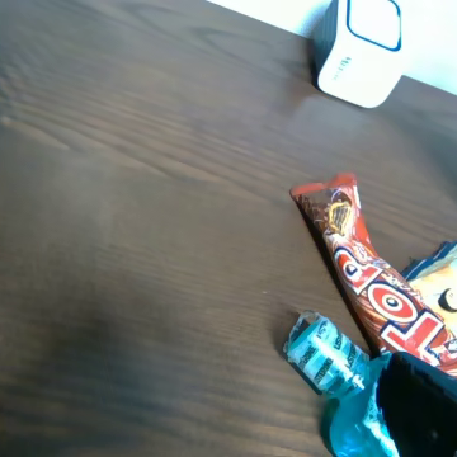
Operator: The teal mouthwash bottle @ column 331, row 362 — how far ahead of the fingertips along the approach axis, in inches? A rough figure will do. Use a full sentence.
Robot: The axial distance from the jaws to the teal mouthwash bottle @ column 331, row 362 is 4 in.
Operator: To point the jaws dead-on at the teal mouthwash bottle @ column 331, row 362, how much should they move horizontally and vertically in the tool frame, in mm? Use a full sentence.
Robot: The sideways and vertical offset from the gripper's axis to the teal mouthwash bottle @ column 331, row 362 is 82 mm to the right and 91 mm down.
